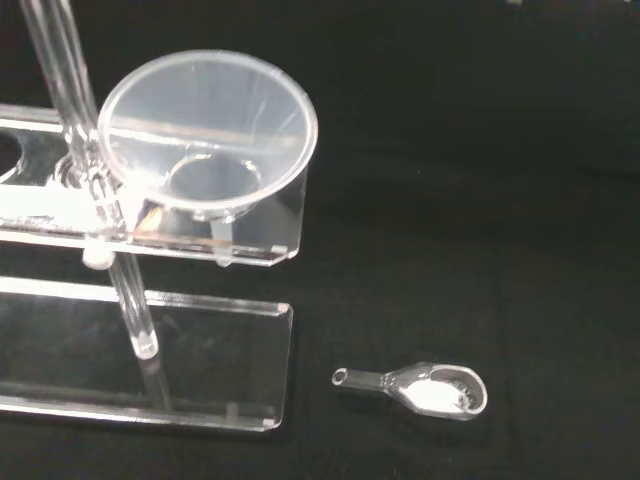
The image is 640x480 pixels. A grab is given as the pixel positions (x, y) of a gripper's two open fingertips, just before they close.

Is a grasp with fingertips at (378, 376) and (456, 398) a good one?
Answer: No

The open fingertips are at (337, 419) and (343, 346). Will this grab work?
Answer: No

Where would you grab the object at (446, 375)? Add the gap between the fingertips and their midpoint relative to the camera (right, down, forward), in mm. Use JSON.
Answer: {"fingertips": [[417, 433], [439, 349]], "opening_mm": 67, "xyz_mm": [74, 104, 429]}

